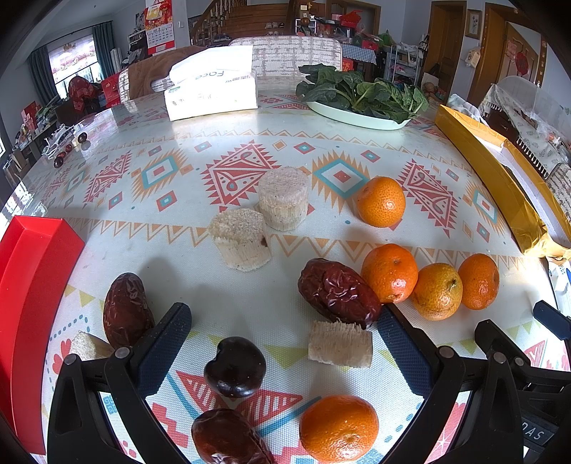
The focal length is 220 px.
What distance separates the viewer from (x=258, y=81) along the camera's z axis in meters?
0.406

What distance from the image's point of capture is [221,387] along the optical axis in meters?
0.074

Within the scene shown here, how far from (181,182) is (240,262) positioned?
112mm

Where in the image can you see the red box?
[32, 285]

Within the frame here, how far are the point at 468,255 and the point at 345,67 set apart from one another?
6.970 feet

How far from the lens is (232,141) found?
22.5cm

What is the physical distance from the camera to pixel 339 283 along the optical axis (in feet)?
0.324

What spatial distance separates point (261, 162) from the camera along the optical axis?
0.197 m

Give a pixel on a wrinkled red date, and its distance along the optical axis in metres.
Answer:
(337, 293), 0.097 metres

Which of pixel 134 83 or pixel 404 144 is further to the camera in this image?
pixel 134 83

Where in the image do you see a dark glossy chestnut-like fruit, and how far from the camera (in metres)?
[235,367], 0.078 metres

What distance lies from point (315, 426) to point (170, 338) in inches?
2.85

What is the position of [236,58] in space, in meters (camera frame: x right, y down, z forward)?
(-0.073, -0.272, 0.237)

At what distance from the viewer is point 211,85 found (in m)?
0.240

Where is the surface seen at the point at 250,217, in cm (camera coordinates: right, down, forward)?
(-2.0, -1.4, 12.5)

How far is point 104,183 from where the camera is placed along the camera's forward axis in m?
0.194

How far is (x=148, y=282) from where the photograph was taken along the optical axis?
0.406ft

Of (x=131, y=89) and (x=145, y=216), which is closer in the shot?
(x=145, y=216)

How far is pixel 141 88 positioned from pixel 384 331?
1.025 meters

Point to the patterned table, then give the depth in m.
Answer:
[250, 125], 0.251 m

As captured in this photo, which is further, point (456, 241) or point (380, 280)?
point (456, 241)
